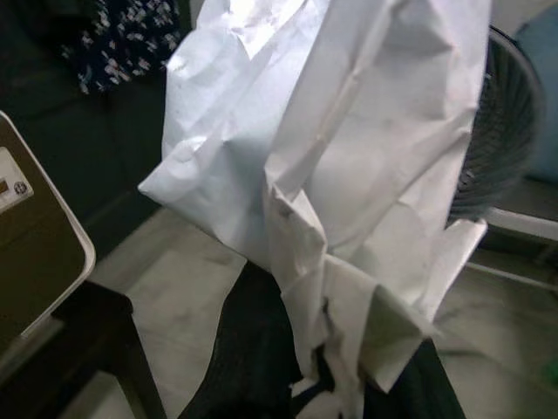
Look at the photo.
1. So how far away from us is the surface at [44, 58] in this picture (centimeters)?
It's roughly 80.4 cm from the lens.
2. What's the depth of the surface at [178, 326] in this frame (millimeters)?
Estimated at 925 mm.
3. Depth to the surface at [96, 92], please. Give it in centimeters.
That's 87.8 cm.
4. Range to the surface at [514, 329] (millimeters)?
That's 941 mm.
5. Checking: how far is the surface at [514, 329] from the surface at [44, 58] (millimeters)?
About 1365 mm, straight-line.
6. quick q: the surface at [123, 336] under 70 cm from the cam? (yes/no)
yes
